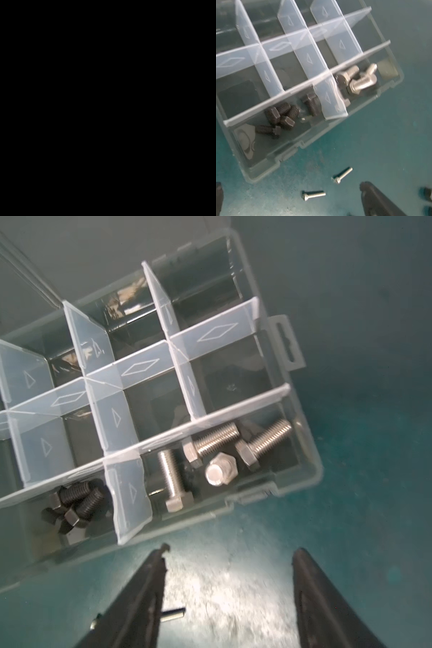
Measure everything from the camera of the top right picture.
- What depth does the camera see the spot at 269,22 at? Give it in inches.
- 9.6 inches
- Of the two, the spot at 420,208 and the spot at 228,24, which is closest to the camera?
- the spot at 228,24
- How far off is the spot at 272,28 from whoever took this picture? Give it in inches.
- 9.6 inches
- From the camera's point of view, is the spot at 396,43 or the spot at 351,37 farther away?
- the spot at 396,43
- Length of the straight line joining the spot at 420,208 and the spot at 429,64? Give it in inches.
- 11.9 inches
- Straight-line distance, the spot at 396,43 to the spot at 228,24? Give it in inches.
- 14.0 inches
